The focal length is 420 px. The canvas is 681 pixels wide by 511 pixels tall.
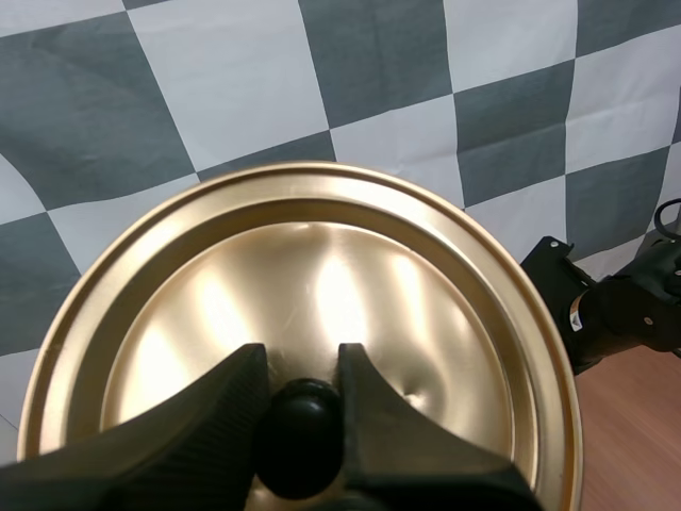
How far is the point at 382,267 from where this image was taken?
0.148 metres

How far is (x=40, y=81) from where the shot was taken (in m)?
0.372

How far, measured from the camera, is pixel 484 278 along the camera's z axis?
139 millimetres

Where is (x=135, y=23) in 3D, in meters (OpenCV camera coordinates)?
(-0.197, -0.214, 0.380)

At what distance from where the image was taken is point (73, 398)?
0.130m

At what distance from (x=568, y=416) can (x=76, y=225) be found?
47.1 cm

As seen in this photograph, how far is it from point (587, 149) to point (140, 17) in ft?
1.854

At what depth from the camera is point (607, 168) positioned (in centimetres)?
59.2

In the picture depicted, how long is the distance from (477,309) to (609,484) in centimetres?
48.5

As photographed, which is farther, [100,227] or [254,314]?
[100,227]

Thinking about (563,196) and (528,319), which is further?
(563,196)

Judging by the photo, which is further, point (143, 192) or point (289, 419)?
point (143, 192)

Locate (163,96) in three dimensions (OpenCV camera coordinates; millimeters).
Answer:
(-185, -158, 411)

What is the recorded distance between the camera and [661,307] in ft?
0.863

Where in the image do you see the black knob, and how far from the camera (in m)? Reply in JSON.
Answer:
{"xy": [297, 437], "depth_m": 0.111}

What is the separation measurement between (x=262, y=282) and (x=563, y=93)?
53.0 centimetres

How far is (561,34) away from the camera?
0.485 metres

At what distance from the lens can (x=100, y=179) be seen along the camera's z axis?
41.9 cm
